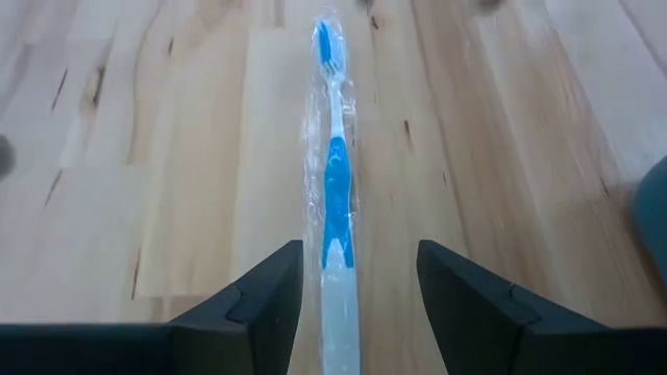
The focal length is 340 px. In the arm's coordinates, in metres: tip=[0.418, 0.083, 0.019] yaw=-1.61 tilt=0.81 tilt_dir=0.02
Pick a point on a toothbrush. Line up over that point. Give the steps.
Toothbrush: at (339, 270)
Going straight down, the gripper lands at: (366, 270)
Offset right in the picture ≈ -0.011 m
Offset up in the picture ≈ 0.000 m
Picture right, in the arm's axes = (cos(yaw), sin(yaw)) = (cos(-1.61), sin(-1.61)) = (-0.039, -0.999)
Picture up, in the arm's axes = (-sin(yaw), cos(yaw)) = (0.999, -0.039)
Move = offset right × picture right + offset up × picture up = -0.011 × (-0.039, -0.999) + 0.000 × (0.999, -0.039) = (0.000, 0.011) m
Target = tip + move = (0.418, 0.083) + (0.000, 0.011) = (0.418, 0.094) m
Distance to move = √(0.000² + 0.011²) = 0.011 m
Lined up to begin with (within 0.02 m)? 0.011 < 0.02, so yes
